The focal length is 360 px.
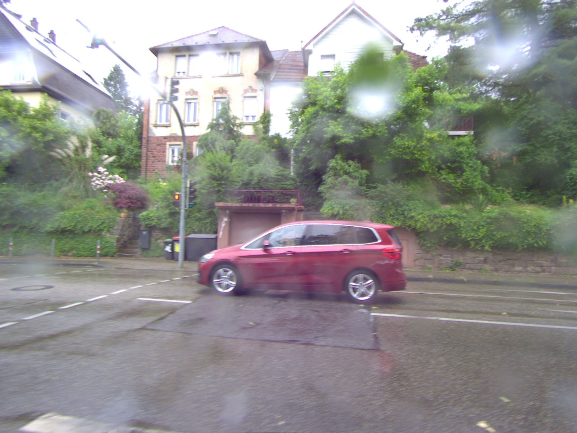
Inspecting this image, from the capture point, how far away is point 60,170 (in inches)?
840

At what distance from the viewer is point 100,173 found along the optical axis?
18569 mm

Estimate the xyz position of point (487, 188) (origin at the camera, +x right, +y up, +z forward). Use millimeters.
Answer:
(9747, 1314, 17850)

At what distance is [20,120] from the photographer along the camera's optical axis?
685 inches

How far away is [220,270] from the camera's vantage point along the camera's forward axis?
729cm

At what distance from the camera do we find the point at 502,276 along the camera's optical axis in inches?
475

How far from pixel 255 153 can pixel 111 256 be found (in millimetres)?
8524

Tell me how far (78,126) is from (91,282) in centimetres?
1377

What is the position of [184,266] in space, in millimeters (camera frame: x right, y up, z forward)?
(-4049, -1864, 13593)

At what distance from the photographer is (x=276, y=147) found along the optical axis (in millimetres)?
22371

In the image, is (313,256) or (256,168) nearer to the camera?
(313,256)

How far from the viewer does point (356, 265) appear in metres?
7.07

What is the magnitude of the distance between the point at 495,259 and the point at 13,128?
23.3 metres

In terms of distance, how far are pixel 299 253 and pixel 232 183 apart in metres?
9.93

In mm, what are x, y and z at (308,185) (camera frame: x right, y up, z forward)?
(1149, 1750, 20710)

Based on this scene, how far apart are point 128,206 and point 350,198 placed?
36.5ft

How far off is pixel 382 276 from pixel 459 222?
8.49 m

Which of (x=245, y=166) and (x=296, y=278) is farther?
(x=245, y=166)

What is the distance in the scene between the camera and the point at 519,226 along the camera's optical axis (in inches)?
533

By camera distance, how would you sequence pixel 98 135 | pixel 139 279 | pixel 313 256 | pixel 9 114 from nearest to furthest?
pixel 313 256, pixel 139 279, pixel 9 114, pixel 98 135

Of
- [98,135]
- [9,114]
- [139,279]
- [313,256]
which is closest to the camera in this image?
[313,256]

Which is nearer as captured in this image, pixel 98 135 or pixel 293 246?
pixel 293 246

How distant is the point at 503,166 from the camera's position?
18.5m
